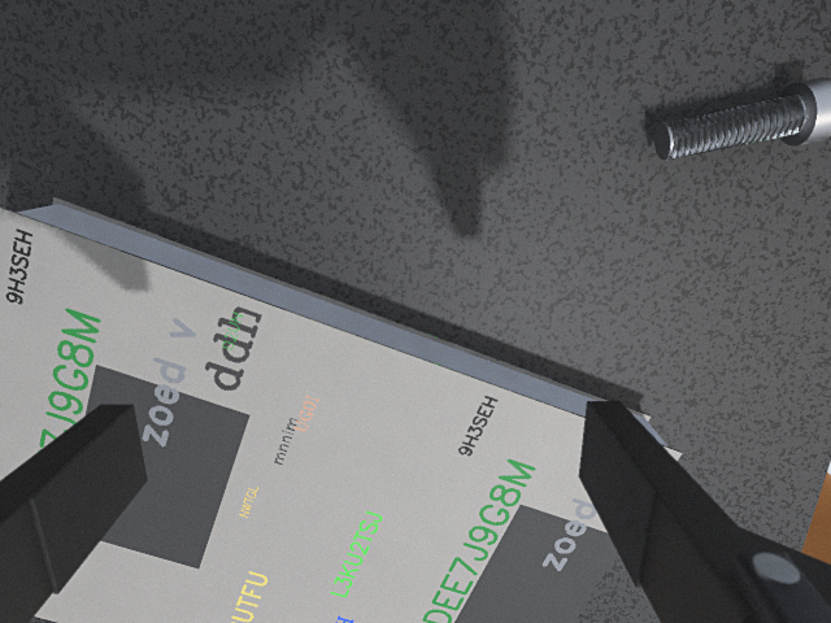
[request] Along the viewing direction, how far away is the bolt?
[reply] About 0.154 meters.
[request] which way to nudge the arm for the book, left or right
[reply] Left.
[request] Robot self-check: advance 0.1 meters in gripper direction; still short of the book? True or false?
[reply] False.
[request] The bolt is on the left or the right of the end effector?
[reply] Right.
[request] how far is the surface at (599,356) in front of gripper along the direction its pointing
[reply] About 0.083 meters.
[request] How distant is the surface at (814,274) from the gripper fingertips?
[reply] About 0.175 meters.
[request] How should the TCP move vertically in its camera image, up or down, to point straight at the book?
[reply] Down.
[request] Relative to my gripper, is the surface at (599,356) on the left or the right?
[reply] Right.
